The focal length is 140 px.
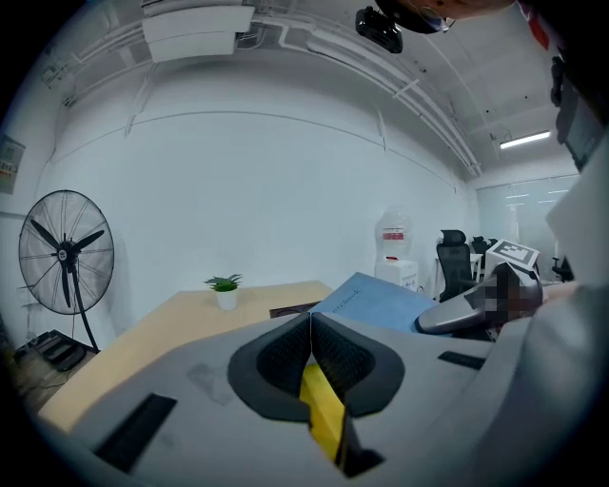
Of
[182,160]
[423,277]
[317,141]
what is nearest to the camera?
[182,160]

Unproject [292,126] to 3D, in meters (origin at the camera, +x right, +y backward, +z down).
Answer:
(-0.112, -1.021, -0.994)

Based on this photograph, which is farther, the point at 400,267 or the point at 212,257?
the point at 400,267

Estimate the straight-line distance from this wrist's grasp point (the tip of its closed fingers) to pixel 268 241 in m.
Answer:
0.90

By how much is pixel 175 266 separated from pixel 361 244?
4.735ft

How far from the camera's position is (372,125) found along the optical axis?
1337 millimetres

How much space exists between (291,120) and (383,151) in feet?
3.54

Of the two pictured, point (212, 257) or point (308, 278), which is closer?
point (212, 257)

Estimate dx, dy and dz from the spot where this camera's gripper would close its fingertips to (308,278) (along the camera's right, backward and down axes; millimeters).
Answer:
(14, -960, 213)

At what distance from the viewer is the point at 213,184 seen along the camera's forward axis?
840 mm

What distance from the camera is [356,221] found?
1.22 metres

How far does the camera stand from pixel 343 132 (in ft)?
3.90

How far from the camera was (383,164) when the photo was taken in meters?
1.35

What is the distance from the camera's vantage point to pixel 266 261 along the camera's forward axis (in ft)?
3.18

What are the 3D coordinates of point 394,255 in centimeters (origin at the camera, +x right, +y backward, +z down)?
(77.8, -115.0, 10.8)

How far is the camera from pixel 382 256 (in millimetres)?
1255

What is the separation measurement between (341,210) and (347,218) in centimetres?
8.9

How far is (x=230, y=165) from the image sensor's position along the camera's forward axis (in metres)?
0.87

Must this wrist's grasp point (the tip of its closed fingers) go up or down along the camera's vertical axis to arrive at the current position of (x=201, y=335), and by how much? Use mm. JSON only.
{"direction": "down", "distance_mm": 264}

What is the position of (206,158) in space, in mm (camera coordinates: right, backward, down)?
(-697, -813, -599)

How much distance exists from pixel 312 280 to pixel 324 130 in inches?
52.11

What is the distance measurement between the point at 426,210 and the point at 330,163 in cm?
159.5

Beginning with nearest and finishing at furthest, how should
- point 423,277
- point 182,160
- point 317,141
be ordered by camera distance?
point 182,160, point 317,141, point 423,277

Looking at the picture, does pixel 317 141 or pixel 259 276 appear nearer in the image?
pixel 259 276

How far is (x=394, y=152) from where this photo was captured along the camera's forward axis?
144.0 cm

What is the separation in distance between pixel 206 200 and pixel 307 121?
42.67 inches

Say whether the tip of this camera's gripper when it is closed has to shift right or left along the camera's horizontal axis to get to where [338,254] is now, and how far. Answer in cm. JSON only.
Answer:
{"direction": "right", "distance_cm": 25.6}
